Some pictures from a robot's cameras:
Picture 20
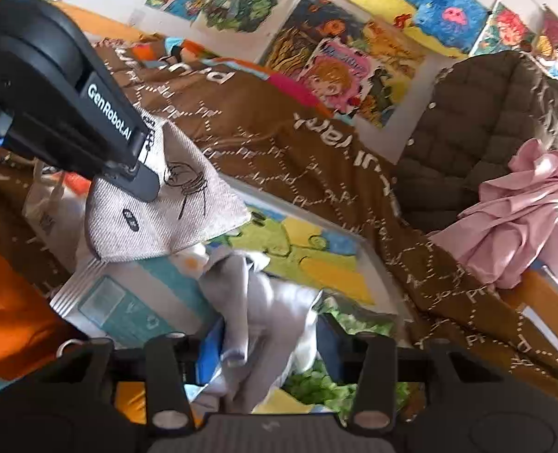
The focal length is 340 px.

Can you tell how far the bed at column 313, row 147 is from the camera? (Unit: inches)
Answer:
29.8 in.
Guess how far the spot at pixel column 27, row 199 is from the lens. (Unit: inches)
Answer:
9.7 in.
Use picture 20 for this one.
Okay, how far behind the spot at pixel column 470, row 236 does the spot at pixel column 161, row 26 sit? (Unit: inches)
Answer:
22.6 in.
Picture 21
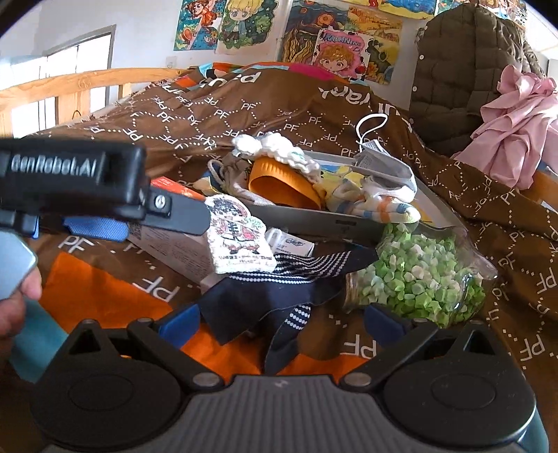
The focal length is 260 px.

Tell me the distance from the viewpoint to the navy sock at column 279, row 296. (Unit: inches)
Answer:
7.3 in.
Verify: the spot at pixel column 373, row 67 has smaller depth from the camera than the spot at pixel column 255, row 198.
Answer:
No.
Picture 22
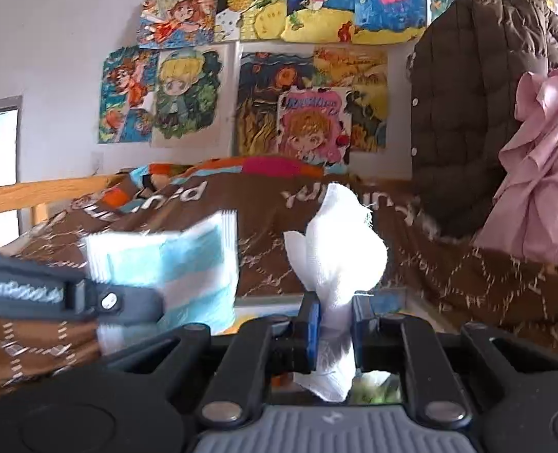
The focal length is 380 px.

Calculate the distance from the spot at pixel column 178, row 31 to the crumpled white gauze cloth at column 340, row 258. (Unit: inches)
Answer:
55.4 in.
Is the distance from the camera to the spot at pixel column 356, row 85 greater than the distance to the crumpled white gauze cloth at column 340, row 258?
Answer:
Yes.
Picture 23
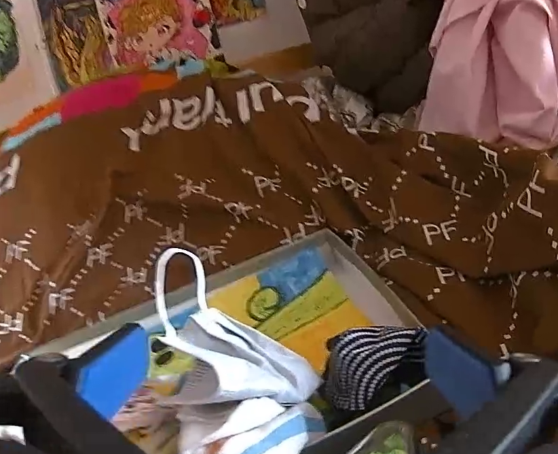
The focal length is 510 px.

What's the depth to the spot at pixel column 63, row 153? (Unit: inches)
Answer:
28.1 in.
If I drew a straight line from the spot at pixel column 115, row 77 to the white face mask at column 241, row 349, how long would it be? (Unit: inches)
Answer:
26.9 in.
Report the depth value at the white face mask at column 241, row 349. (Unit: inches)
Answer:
11.3 in.
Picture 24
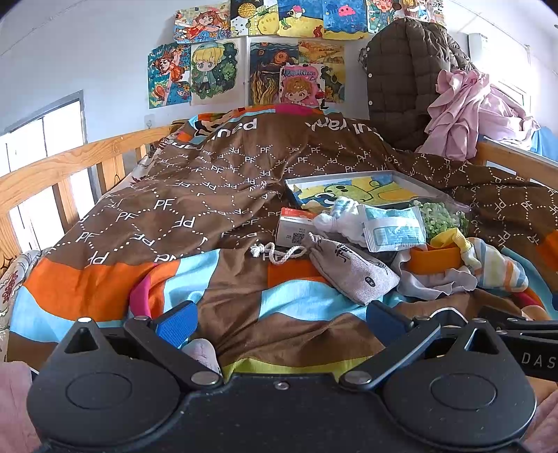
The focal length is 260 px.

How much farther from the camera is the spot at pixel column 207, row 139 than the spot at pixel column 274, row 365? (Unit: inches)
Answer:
28.2 in.
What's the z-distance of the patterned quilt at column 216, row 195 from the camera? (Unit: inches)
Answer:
19.6 in.
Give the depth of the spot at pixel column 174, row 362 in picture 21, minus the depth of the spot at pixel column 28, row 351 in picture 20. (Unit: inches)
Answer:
-3.9 in.
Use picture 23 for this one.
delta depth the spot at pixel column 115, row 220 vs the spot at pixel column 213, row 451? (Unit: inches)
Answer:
15.4 in.
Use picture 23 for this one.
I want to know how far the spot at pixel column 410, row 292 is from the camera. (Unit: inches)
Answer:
15.7 in.
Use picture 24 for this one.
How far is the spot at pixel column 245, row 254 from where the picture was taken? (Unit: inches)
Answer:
14.2 in.
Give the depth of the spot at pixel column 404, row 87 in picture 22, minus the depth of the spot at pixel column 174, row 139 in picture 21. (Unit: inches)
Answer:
29.8 in.
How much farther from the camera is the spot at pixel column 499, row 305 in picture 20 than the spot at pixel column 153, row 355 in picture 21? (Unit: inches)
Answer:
12.4 in.
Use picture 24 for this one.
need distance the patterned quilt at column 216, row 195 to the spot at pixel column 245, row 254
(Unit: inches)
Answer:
7.5 in.
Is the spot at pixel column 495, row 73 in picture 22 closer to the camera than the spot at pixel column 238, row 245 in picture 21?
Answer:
No.
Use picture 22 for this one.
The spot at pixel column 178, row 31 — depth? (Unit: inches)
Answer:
49.7 in.
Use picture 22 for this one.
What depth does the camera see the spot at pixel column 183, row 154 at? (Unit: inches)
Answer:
52.5 in.
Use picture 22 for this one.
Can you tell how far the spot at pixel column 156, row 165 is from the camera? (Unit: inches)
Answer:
47.7 in.
